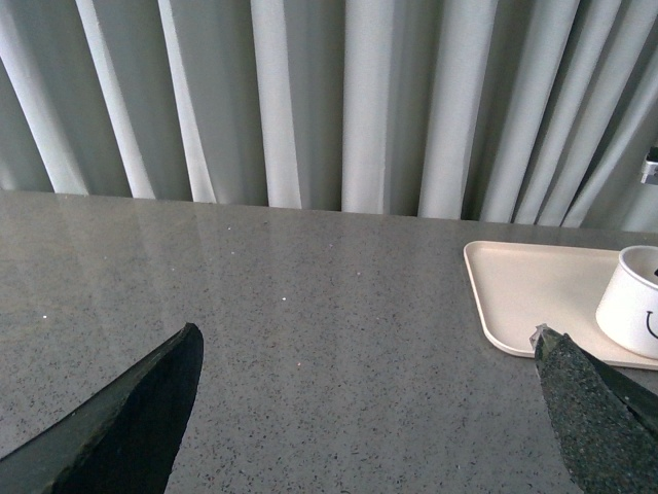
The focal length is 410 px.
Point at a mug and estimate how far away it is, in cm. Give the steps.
Pixel: (632, 303)
Endpoints: (626, 247), (626, 348)
Size in the image = 348 − 247 = 101 px
True size ≈ 10.4 cm
Depth = focal length × true size / size in the image = 410 × 10.4 / 101 = 42.2 cm
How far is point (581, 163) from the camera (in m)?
0.61
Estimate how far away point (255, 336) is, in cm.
44.5
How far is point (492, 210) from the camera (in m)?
0.69
